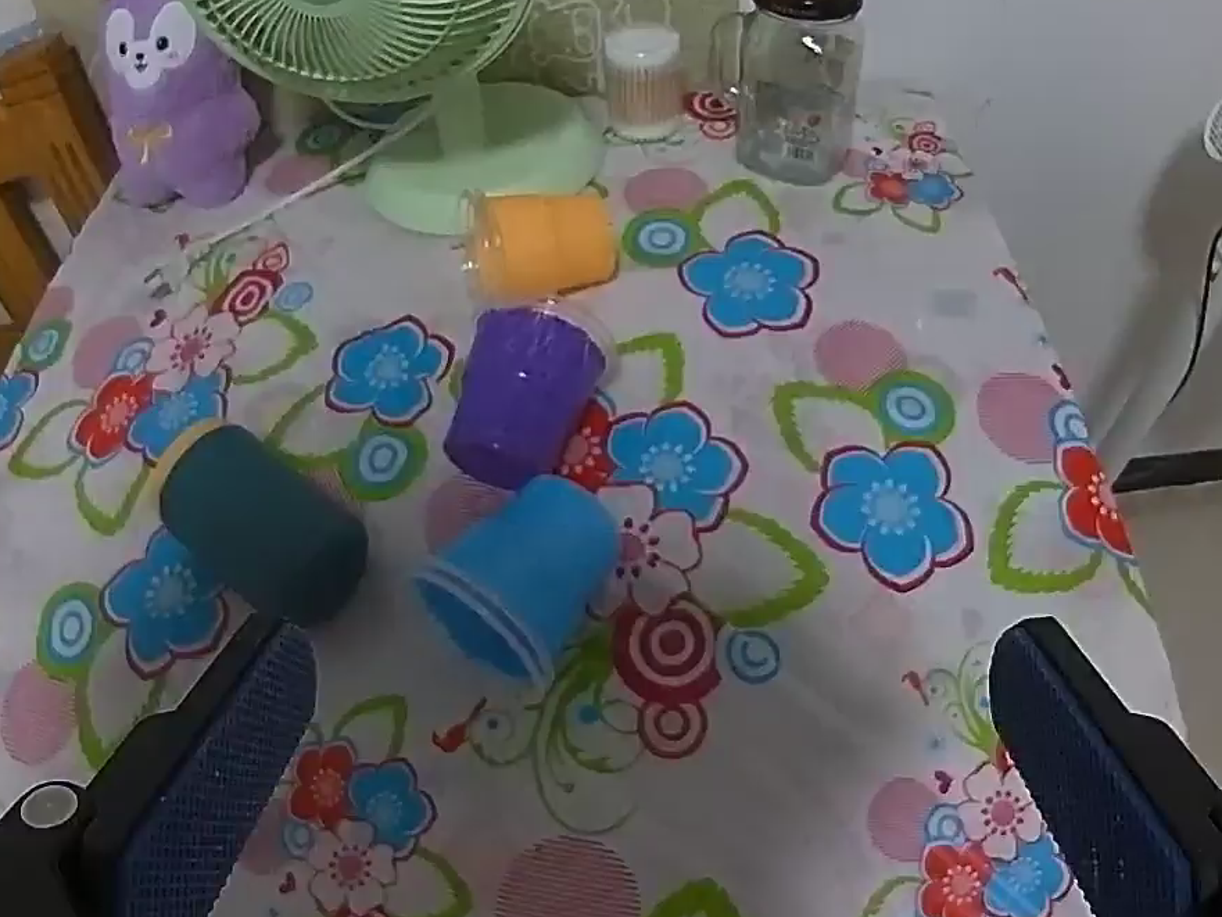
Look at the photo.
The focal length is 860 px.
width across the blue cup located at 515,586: 2 inches.
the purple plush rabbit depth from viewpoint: 22 inches.
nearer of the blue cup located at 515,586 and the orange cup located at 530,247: The blue cup.
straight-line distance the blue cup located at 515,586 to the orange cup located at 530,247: 8 inches.
